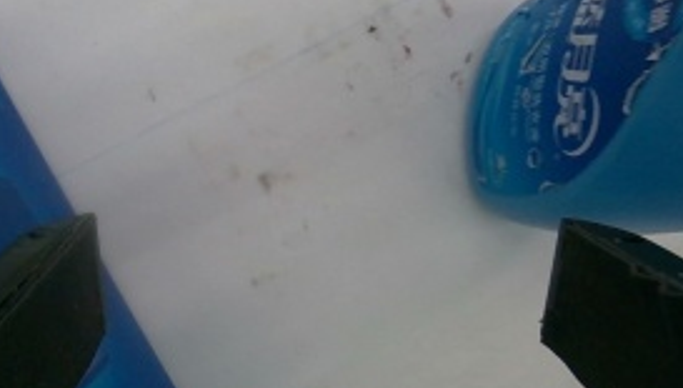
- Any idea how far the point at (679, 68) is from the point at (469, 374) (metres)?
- 0.160 metres.
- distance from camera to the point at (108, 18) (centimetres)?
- 21.1 centimetres.
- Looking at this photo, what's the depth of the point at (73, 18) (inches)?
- 8.2 inches.
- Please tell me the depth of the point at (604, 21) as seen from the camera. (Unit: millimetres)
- 148 millimetres.
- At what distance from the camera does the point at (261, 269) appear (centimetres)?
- 22.5 centimetres.
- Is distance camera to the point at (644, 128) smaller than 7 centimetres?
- Nope.
